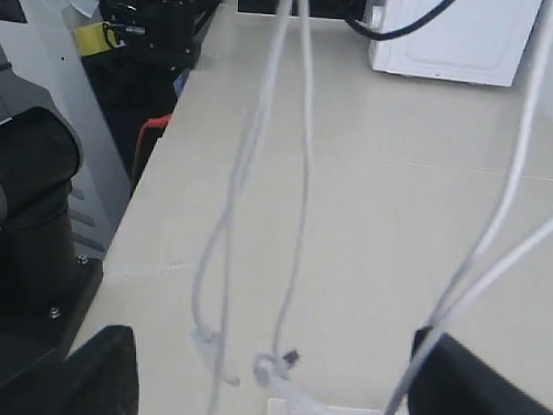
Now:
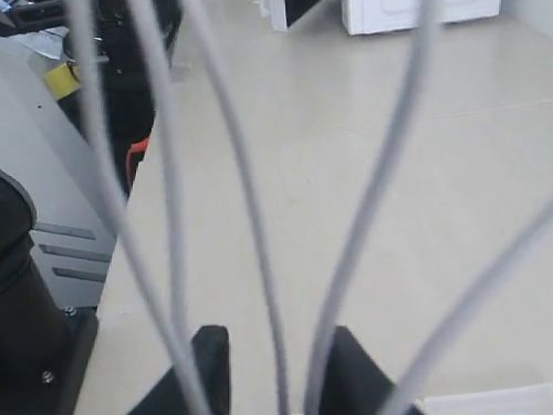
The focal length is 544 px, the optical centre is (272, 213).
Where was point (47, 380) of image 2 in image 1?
[53, 315]
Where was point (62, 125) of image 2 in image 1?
[80, 82]
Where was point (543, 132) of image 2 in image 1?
[529, 203]
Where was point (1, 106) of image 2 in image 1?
[25, 49]
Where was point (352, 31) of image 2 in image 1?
[375, 67]
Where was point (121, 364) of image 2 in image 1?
[117, 317]
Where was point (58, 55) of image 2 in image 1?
[90, 14]
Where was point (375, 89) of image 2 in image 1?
[387, 126]
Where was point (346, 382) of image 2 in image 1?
on the gripper
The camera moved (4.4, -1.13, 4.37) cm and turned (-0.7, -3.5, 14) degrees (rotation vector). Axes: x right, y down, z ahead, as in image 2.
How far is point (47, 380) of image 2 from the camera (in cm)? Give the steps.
Match in image 1: (53, 315)
Lens distortion: small
Corrected for the turn = (53, 315) rotated by (0.7, 3.5, -14) degrees = (120, 351)
Shift in x = 120 - 47 = 73 px
Pixels from centre = 120 - 272 = -152 px
Depth = (focal length * move right - pixels from centre * move ahead) / shift = (544 * 4.4 - (-152) * 4.37) / 73 = (2393.6 - (-664.24)) / 73 = 3057.84 / 73 = 41.9 cm
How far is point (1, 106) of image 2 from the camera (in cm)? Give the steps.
Match in image 1: (25, 49)
Lens distortion: small
Corrected for the turn = (25, 49) rotated by (0.7, 3.5, -14) degrees = (31, 106)
Shift in x = 31 - 1 = 30 px
Pixels from centre = 31 - 272 = -241 px
Depth = (focal length * move right - pixels from centre * move ahead) / shift = (544 * 4.4 - (-241) * 4.37) / 30 = (2393.6 - (-1053.17)) / 30 = 3446.77 / 30 = 114.9 cm
